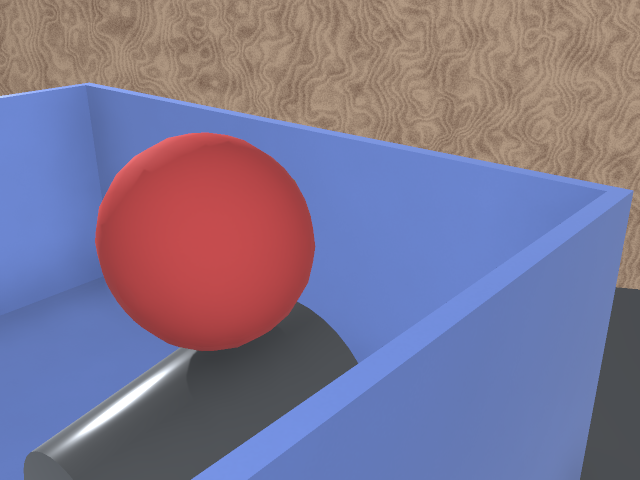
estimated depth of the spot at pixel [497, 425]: 16 centimetres
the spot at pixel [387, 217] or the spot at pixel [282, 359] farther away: The spot at pixel [387, 217]
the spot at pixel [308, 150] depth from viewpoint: 27 centimetres
